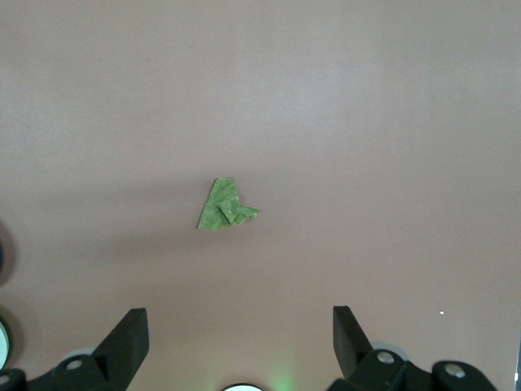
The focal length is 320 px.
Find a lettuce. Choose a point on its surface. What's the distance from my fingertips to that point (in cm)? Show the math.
Where the fingertips would meet: at (241, 311), depth ≈ 16.4 cm
Lettuce: at (225, 207), depth ≈ 62.9 cm
Forward = object depth − fingertip depth = 62.9 − 16.4 = 46.5 cm
Right of the fingertips ≈ -6.2 cm
Down from the fingertips ≈ -3.9 cm
Straight-line distance = √(forward² + right² + down²) = √(46.5² + (-6.2)² + (-3.9)²) = 47.1 cm
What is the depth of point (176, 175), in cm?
62.2
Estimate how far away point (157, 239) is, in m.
0.645
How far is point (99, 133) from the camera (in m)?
0.599
